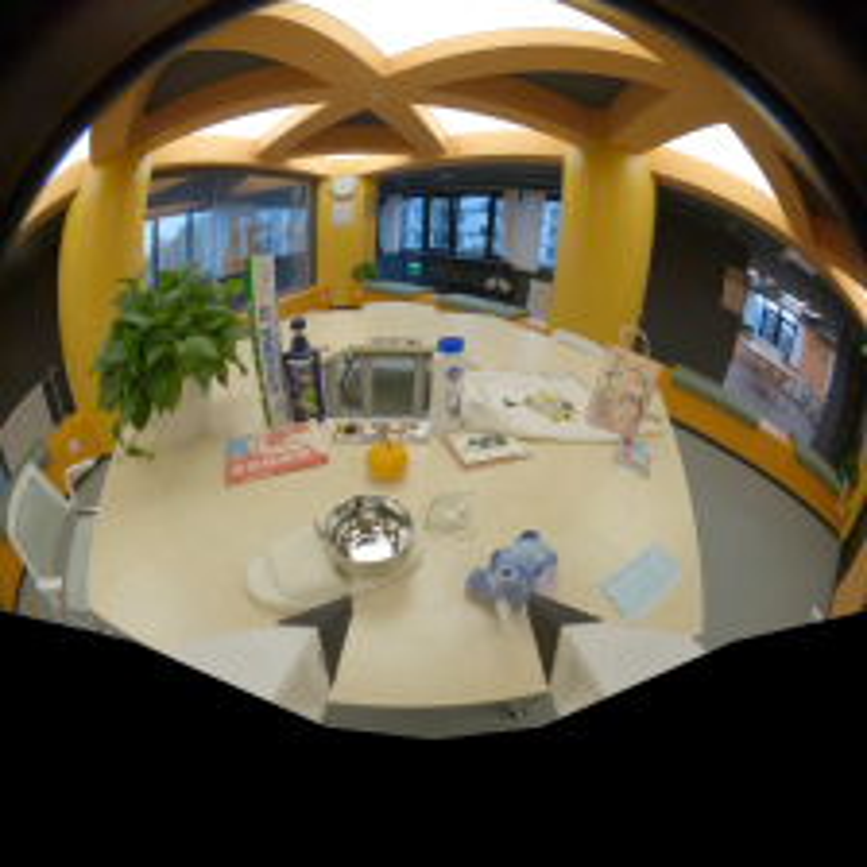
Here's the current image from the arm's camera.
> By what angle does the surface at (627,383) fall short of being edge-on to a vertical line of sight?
18°.
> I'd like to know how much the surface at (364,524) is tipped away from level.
60°.
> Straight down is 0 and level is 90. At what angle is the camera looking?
57°.
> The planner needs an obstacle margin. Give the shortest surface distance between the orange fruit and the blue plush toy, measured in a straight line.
0.227 m.
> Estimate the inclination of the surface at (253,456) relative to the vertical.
89°.
